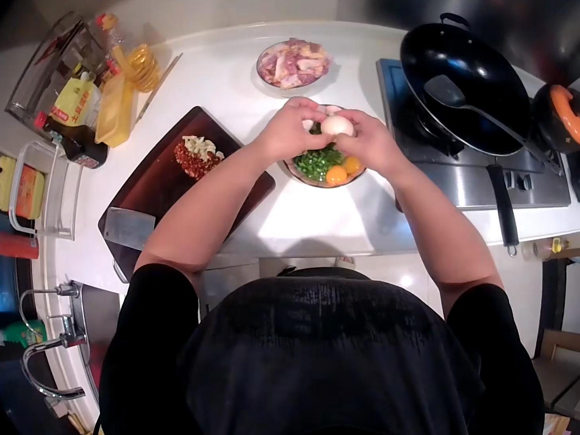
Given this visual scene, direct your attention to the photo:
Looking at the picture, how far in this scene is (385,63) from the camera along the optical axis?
19.88 inches

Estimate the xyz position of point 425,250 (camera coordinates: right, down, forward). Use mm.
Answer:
(174, 45, 282)

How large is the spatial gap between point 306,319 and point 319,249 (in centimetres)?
25.0

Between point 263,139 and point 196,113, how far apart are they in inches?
11.92

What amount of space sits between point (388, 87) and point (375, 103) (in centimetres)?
6.0

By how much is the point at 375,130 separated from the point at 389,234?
231 mm

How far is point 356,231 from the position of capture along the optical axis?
0.460 meters

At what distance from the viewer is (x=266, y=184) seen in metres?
0.464

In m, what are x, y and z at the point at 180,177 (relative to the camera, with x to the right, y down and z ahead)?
(-0.244, -0.084, 0.499)

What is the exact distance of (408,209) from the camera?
287 mm

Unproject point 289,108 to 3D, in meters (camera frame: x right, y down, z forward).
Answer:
(-0.005, -0.153, 0.325)

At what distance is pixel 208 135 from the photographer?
0.485 metres

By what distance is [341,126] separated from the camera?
338 millimetres

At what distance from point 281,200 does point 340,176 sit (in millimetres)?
123

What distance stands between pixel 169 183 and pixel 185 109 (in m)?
0.183

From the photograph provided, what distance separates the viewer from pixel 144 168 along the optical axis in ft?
1.610

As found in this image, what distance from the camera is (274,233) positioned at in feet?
1.530

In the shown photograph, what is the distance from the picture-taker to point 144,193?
477 millimetres
